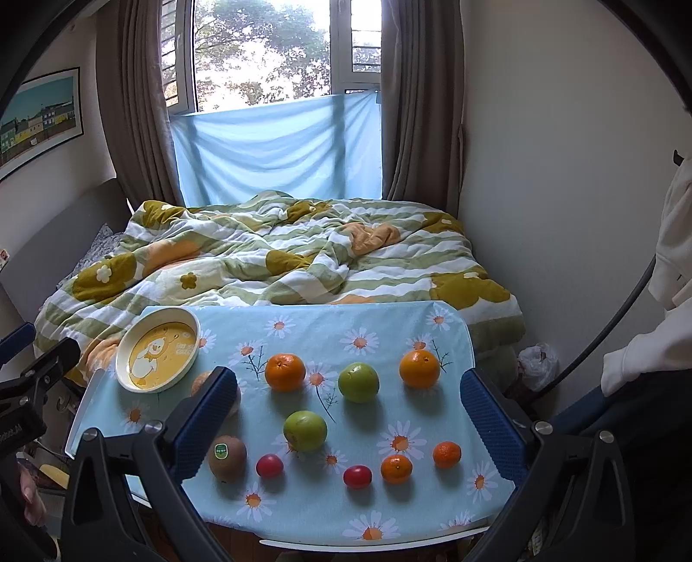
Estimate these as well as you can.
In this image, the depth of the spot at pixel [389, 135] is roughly 1220 millimetres.
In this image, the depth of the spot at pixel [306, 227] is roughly 1139 millimetres.
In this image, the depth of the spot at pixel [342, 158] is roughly 1441 millimetres.
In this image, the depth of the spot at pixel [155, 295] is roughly 759 millimetres.
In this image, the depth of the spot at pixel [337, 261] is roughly 877 millimetres.
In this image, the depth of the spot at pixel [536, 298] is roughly 738 millimetres.
